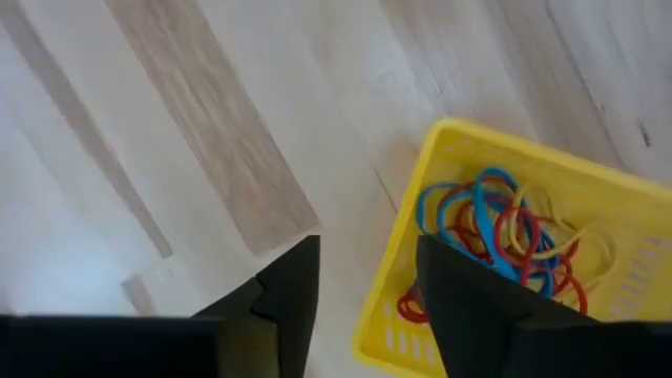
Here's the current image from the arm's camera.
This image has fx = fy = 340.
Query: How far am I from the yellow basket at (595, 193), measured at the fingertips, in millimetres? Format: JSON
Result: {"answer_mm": 145}
